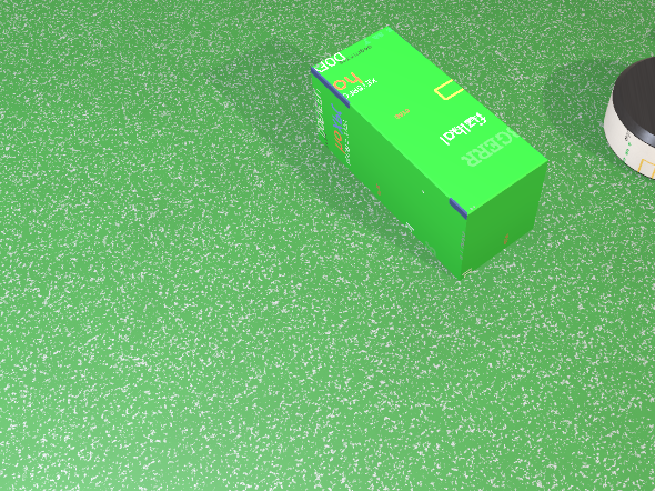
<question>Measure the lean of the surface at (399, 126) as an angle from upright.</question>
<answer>About 90 deg</answer>
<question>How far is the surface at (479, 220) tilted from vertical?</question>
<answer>About 0 deg</answer>
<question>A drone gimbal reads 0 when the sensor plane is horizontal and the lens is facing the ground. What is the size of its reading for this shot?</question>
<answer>About 34 deg</answer>
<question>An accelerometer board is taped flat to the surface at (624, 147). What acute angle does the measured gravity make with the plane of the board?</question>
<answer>About 0 deg</answer>
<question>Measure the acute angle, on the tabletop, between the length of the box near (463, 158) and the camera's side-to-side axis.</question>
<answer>About 54 deg</answer>
